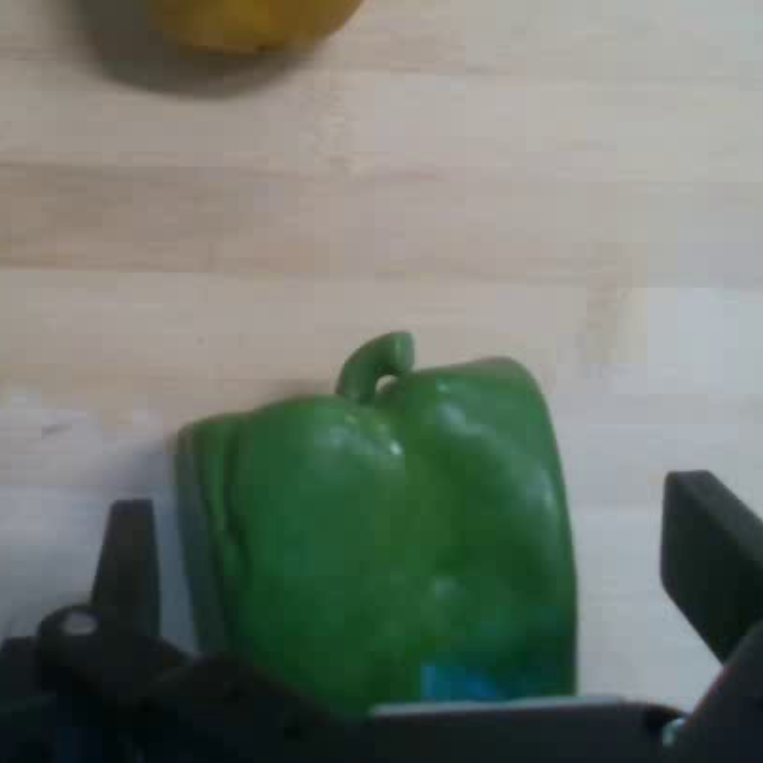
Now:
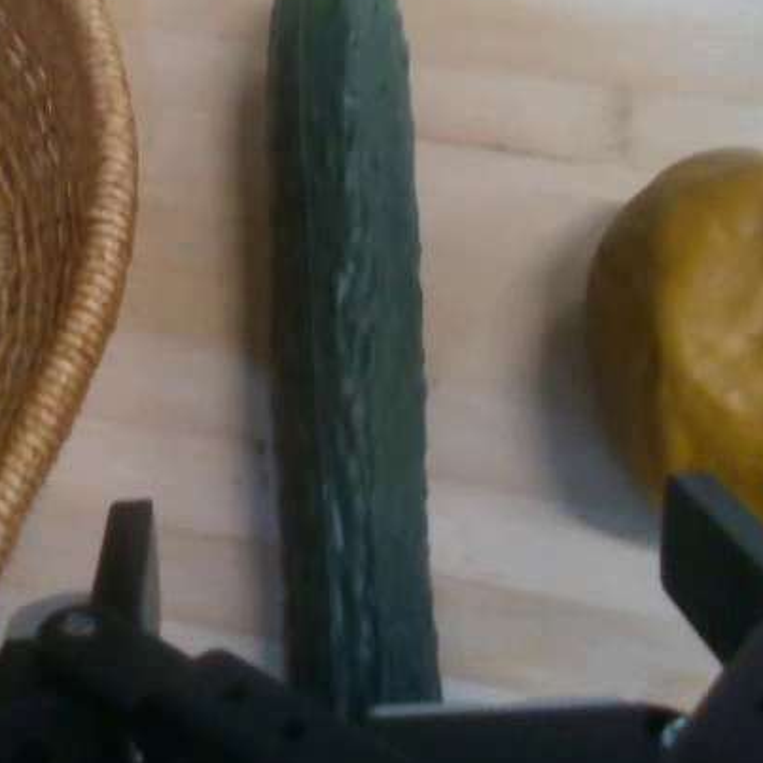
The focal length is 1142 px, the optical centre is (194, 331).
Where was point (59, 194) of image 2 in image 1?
out of view
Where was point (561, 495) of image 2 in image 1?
[90, 54]
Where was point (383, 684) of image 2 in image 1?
out of view
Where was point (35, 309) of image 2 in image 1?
out of view
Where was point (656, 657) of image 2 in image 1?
[201, 210]
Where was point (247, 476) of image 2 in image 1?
out of view
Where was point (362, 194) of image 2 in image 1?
out of view
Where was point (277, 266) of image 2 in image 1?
out of view
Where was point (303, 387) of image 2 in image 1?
out of view
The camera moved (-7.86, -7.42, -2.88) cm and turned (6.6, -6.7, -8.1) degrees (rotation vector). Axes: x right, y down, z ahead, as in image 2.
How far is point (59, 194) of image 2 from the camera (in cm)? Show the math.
Match in image 1: out of view, so can't triangulate
Depth ~ 30.2 cm
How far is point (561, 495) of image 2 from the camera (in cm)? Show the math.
Match in image 1: (90, 54)
Lens distortion: small
Corrected for the turn = (90, 54) rotated by (-6.6, 6.7, 8.1) degrees = (254, 188)
Parallax in x = 254 - 561 = -307 px
Pixels from centre = 254 - 194 = 60 px
Depth = (focal length * move right - pixels from centre * move ahead) / parallax = (1142 * (-7.86) - 60 * (-2.88)) / (-307) = (-8976.12 - (-172.8)) / (-307) = -8803.32 / (-307) = 28.7 cm
